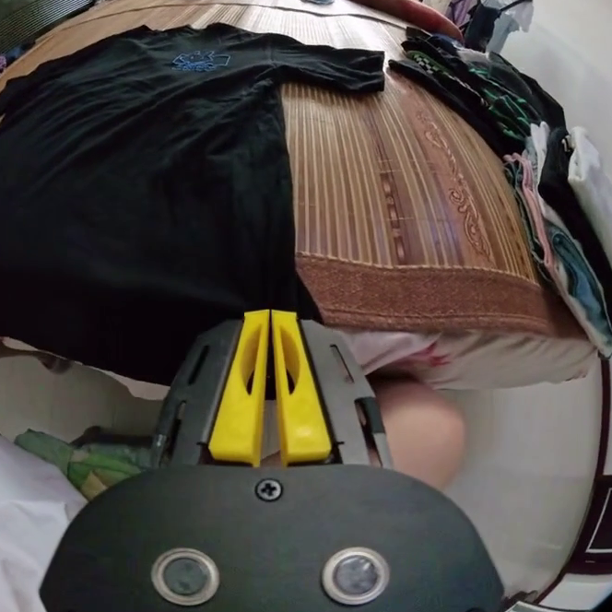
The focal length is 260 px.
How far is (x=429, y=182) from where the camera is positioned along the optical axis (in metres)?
0.337

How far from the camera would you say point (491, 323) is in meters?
0.286

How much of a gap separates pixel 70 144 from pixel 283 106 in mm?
362

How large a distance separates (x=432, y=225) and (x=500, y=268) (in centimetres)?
11.6

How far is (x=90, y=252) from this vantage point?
0.755ft

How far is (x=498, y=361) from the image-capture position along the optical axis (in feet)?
1.221

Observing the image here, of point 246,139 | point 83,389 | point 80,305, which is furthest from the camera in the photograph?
point 83,389

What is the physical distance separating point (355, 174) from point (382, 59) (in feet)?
1.467

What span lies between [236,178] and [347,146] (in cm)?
19.0

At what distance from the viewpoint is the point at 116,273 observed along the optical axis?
0.234 metres

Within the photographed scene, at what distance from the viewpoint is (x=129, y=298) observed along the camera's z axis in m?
0.235

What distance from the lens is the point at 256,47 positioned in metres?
0.438

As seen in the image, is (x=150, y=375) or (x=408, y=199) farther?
(x=408, y=199)

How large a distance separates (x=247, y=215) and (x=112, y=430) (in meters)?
0.930

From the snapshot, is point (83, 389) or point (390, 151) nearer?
point (390, 151)

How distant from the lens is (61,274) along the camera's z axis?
0.216m

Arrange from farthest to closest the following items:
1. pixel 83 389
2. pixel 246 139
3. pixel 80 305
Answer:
pixel 83 389
pixel 246 139
pixel 80 305

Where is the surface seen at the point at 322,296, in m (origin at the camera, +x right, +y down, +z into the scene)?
(0.017, -0.010, 0.268)

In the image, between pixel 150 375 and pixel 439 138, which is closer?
pixel 150 375

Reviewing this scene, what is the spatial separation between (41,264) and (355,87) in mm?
613

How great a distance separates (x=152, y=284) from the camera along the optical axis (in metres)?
0.241

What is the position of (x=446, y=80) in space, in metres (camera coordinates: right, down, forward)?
(0.389, -0.563, 0.467)

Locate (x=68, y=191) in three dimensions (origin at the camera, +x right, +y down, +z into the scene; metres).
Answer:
(-0.315, -0.149, 0.234)
